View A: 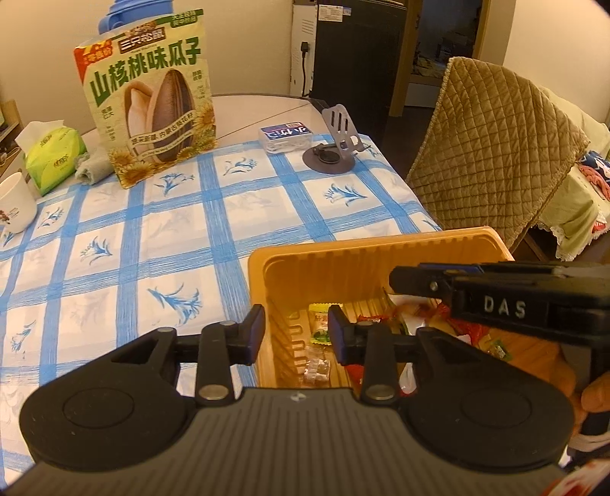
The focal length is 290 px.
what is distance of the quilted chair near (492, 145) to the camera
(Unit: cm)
56.5
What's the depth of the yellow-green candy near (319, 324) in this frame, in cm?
26.0
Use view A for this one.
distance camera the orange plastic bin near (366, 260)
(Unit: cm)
25.6
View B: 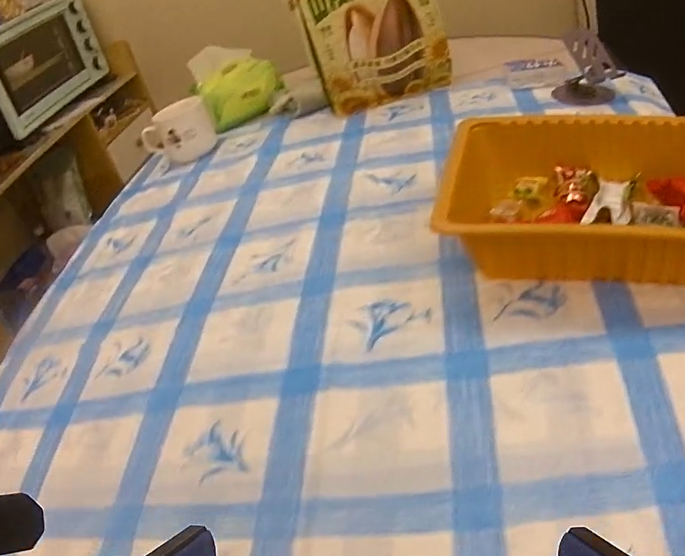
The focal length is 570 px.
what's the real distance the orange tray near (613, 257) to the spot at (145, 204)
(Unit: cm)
62.2
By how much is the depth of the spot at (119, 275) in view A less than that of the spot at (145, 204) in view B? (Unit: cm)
49.5
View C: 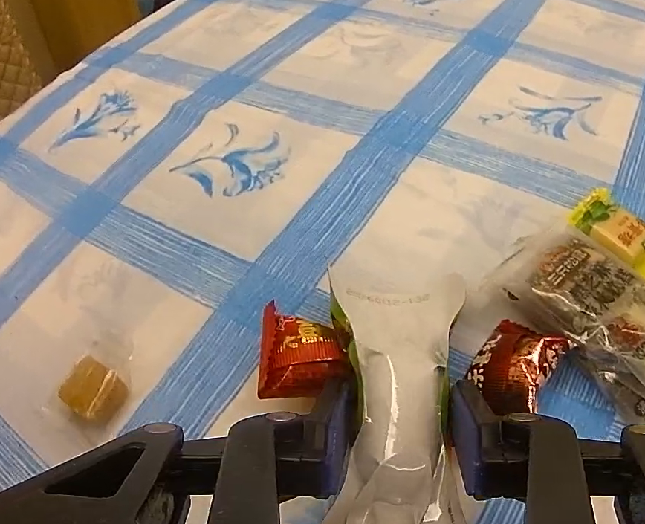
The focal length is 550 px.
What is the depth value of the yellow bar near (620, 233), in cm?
19.5
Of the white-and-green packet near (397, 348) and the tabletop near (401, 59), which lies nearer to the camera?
white-and-green packet
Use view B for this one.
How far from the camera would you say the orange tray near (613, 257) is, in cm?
39.1
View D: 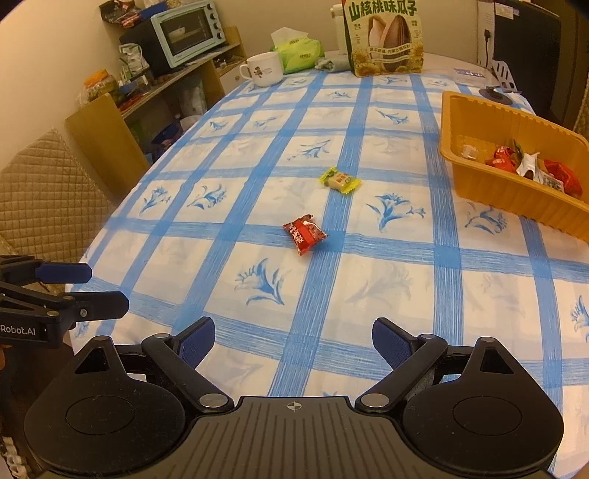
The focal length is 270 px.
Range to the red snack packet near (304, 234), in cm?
27.2
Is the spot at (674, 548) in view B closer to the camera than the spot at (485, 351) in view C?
no
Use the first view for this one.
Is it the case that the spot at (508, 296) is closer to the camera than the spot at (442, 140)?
yes
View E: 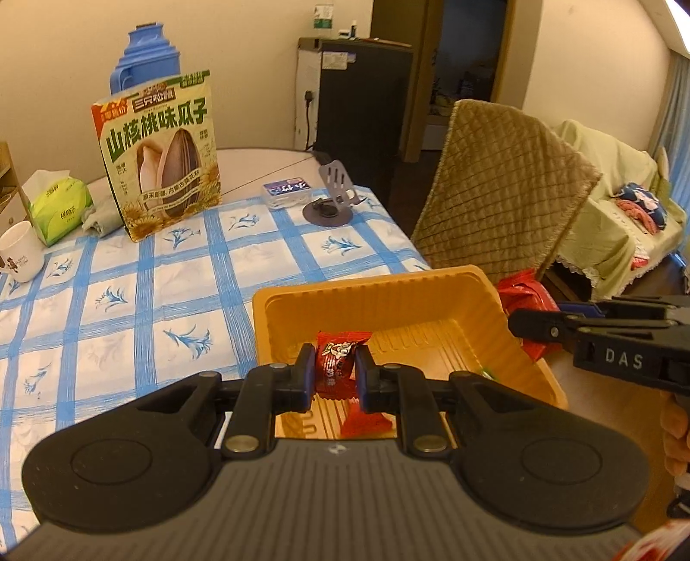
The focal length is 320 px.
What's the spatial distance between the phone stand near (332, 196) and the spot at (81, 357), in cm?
43.6
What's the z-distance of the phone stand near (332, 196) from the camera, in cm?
50.3
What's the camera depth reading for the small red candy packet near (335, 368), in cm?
13.5
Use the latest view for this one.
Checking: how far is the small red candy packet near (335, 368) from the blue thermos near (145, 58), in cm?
57.3
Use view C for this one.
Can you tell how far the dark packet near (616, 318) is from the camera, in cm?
16.1
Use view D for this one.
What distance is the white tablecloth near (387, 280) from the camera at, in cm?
24.0
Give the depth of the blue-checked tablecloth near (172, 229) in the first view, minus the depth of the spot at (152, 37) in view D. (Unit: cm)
-44.8
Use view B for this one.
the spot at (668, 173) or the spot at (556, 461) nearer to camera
spot at (556, 461)
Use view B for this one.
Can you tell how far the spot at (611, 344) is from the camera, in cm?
36.7
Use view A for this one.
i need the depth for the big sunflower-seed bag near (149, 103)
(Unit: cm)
34.1
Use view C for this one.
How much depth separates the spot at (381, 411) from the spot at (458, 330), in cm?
6.3
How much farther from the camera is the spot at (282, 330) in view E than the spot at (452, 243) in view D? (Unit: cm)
9.0
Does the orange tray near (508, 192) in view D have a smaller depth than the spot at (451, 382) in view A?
no
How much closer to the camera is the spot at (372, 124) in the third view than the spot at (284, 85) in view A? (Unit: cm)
76.6
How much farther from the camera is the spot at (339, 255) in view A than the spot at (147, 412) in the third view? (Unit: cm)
6.1
